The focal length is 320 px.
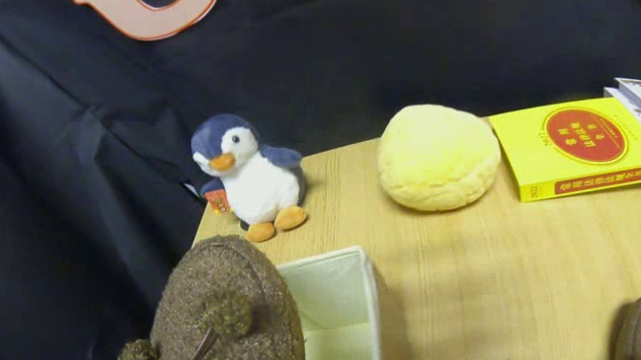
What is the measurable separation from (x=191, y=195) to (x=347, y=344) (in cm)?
73.5

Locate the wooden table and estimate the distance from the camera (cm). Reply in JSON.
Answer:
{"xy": [531, 299], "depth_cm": 28.7}

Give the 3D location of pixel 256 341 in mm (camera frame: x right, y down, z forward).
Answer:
(-24, 70, 107)

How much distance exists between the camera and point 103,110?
709 mm

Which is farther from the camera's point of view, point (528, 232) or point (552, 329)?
point (528, 232)

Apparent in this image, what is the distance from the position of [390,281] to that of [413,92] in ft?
1.405

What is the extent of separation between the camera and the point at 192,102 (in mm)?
735

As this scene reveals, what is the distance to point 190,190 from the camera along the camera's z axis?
898 millimetres

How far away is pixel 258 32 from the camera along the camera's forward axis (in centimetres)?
56.8

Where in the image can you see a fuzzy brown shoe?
(225, 348)

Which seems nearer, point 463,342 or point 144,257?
point 463,342

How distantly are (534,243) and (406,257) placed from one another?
0.173 metres

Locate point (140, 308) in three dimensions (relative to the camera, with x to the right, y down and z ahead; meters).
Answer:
(-0.492, 0.381, 0.719)

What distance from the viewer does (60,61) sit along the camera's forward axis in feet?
1.935

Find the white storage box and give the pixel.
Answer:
(369, 328)

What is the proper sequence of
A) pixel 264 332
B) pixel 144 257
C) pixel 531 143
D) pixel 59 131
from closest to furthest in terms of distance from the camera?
1. pixel 264 332
2. pixel 531 143
3. pixel 59 131
4. pixel 144 257

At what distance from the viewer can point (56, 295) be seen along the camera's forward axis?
0.513m

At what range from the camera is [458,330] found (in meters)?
0.298

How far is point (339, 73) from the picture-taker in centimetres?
61.6

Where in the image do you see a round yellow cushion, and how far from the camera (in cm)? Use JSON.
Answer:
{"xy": [438, 156], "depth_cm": 36.8}

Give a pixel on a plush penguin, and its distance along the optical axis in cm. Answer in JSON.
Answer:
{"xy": [249, 176], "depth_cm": 48.1}

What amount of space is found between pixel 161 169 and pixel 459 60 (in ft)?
2.596
